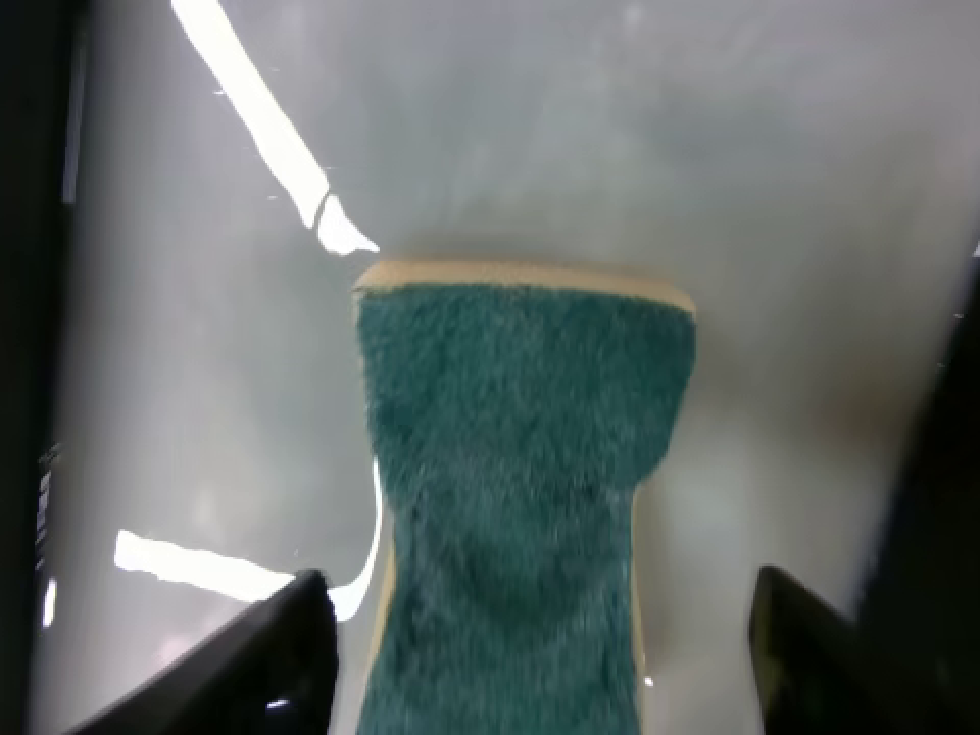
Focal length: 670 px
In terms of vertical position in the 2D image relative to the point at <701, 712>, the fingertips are further up.
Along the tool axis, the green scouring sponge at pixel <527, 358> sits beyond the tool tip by 23 mm.
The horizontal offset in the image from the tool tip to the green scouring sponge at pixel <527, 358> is 2 mm to the left.
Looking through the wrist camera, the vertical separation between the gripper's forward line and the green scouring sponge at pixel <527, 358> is 28 mm up.
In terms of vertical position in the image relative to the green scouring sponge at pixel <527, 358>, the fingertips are further down.
